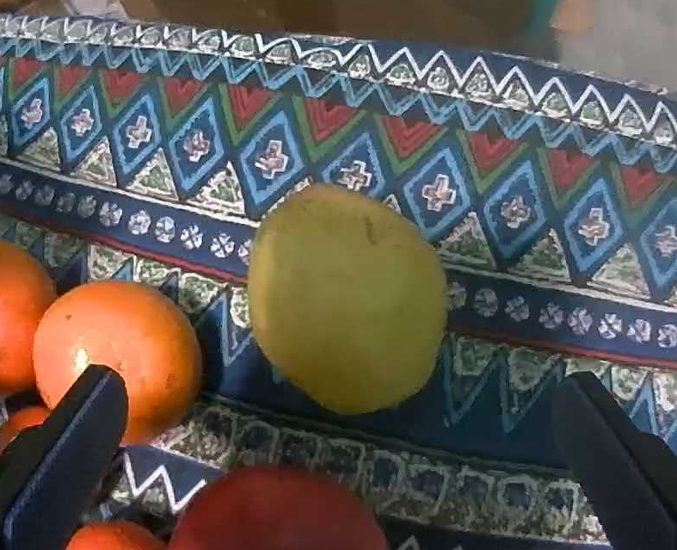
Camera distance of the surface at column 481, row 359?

21.1 centimeters.

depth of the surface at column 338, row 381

16.8 centimeters.

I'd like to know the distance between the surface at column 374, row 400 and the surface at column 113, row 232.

14.5 centimeters.

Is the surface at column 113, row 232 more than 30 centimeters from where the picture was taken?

No.

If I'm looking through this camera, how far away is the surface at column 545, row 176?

21.6 centimeters.

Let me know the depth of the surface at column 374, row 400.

17.4 centimeters.

